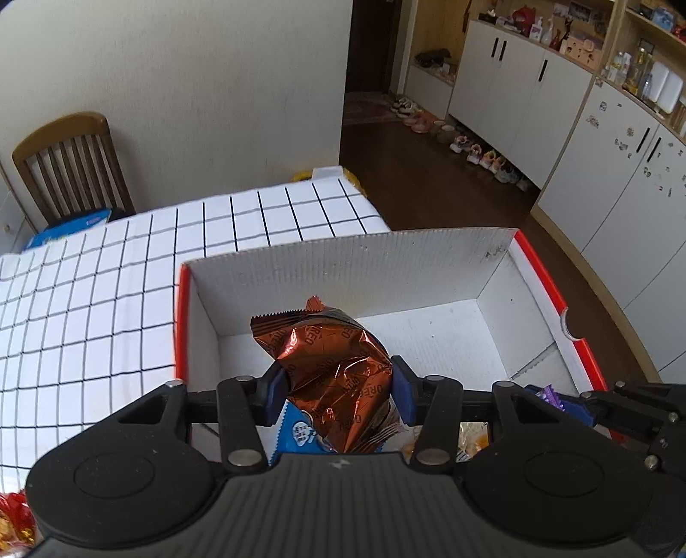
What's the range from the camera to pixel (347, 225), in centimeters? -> Somewhere near 39.2 cm.
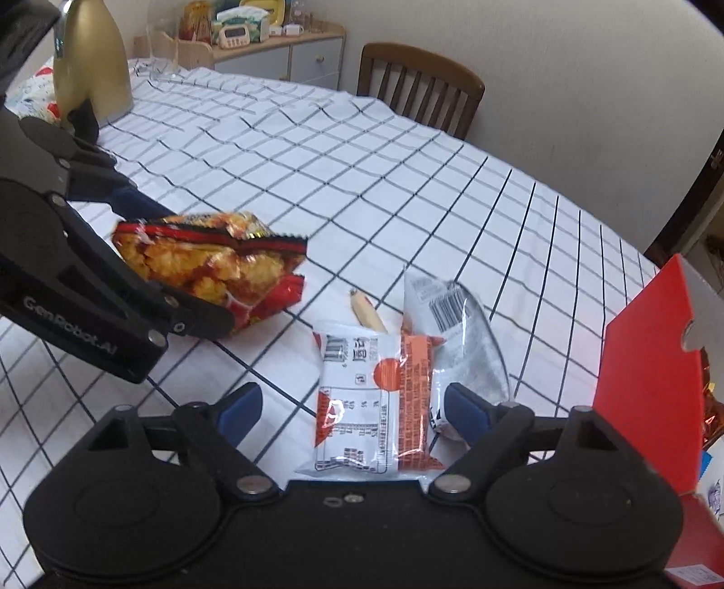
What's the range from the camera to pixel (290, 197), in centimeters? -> Somewhere near 29.9 cm.
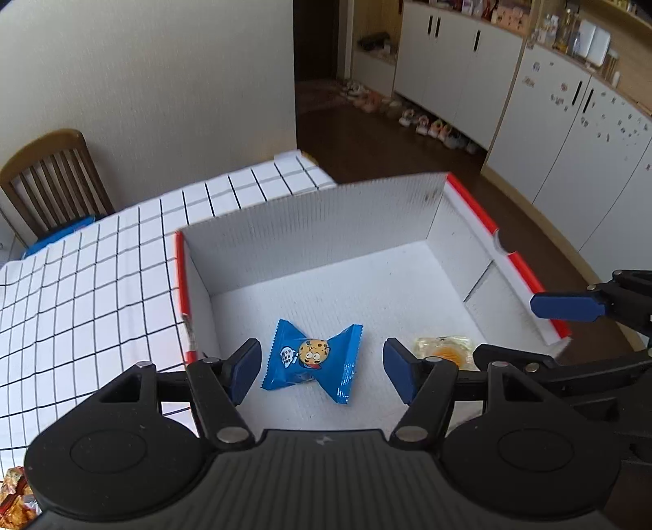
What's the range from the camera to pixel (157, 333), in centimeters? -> Somewhere near 29.7 cm.
